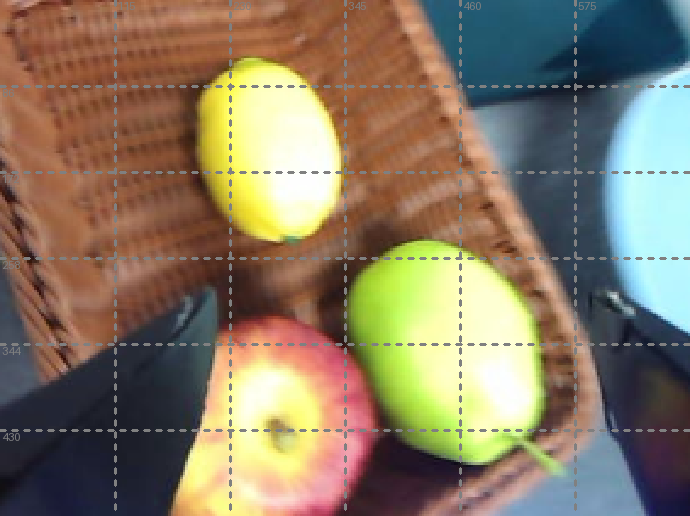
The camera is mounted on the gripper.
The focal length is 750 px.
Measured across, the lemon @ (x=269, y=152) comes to 5.8cm.
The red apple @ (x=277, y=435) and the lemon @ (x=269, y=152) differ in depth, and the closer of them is the red apple.
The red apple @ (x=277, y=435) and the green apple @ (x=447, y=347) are 6.7cm apart.
